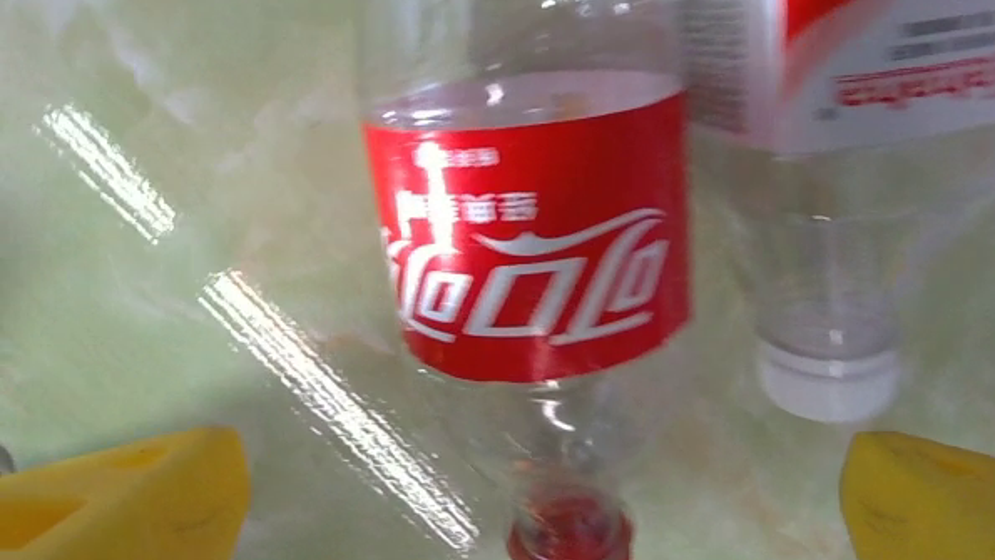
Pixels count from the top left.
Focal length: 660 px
Q: Loading items starting from the right side of the image, is the red-labelled bottle near (x=527, y=236) loaded after or before the white-and-red-labelled bottle near (x=870, y=2)?
A: after
Q: Is there more horizontal room between the white-and-red-labelled bottle near (x=870, y=2) and the left edge of the photo than between it and the right edge?
A: yes
